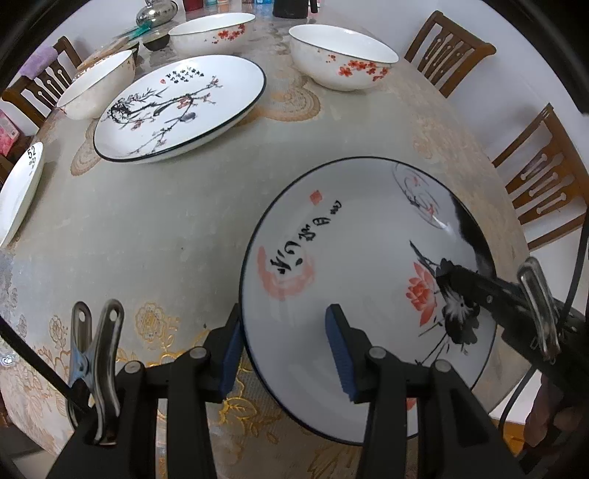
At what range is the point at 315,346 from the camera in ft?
0.39

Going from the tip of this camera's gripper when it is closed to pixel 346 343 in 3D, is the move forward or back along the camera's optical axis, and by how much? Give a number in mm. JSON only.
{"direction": "back", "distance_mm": 47}

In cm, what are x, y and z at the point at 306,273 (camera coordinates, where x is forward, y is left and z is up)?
(13.2, -1.2, -1.3)

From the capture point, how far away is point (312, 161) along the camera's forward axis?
0.563 feet

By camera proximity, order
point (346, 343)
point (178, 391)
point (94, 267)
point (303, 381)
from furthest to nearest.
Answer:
point (94, 267), point (303, 381), point (346, 343), point (178, 391)

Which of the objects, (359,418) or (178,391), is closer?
(178,391)

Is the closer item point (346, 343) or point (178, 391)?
point (178, 391)

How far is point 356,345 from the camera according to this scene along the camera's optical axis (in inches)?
3.25

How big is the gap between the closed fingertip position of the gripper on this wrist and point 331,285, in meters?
0.03

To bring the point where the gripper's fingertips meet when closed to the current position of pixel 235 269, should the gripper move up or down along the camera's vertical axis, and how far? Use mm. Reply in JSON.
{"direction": "up", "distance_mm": 23}

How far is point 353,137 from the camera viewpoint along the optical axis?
0.18m

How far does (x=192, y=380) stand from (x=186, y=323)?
0.07 meters

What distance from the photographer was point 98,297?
0.416ft

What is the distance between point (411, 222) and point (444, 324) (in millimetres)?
78

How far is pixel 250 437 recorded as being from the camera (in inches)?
4.23

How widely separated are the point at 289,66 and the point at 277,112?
0.382ft

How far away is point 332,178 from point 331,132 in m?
0.08

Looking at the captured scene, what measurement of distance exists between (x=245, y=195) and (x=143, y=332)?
0.397ft

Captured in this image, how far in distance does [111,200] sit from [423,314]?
263mm

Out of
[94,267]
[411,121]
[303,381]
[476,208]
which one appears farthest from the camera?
[411,121]

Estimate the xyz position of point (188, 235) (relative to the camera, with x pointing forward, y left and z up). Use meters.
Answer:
(0.147, 0.067, 0.011)

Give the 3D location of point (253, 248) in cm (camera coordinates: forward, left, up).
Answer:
(11.6, 1.7, 0.2)

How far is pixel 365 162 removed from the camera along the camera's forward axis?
135 millimetres

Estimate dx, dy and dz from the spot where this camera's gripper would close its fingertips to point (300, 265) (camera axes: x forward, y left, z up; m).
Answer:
(0.001, -0.009, 0.027)

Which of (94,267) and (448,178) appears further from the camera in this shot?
(448,178)

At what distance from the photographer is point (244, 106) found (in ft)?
0.48

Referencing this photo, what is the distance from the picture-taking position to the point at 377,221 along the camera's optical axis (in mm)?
143
